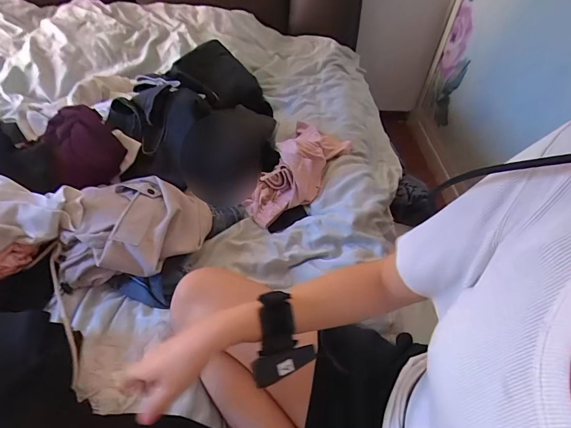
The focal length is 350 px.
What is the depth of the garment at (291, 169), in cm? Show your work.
Edge pixels: (322, 132), (258, 225)
True size ~ 26.7 cm
Apparent size = sqrt((322 - 258)**2 + (225 - 132)**2) = 113 px
Depth = focal length * true size / apparent size = 350 * 26.7 / 113 = 82.7 cm
